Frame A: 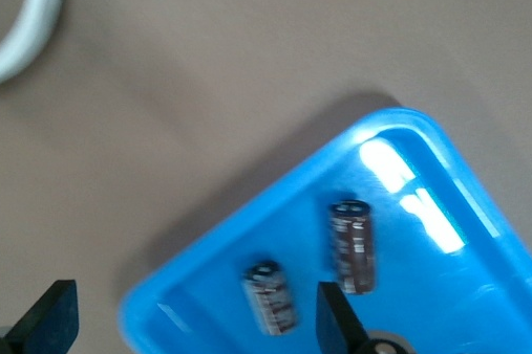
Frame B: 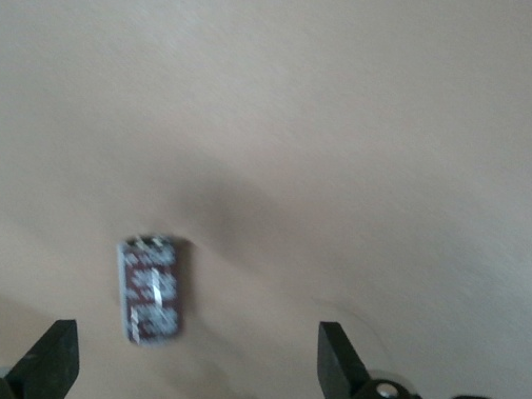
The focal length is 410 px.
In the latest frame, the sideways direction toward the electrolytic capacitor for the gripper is left.
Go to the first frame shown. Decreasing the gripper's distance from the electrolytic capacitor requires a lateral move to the right.
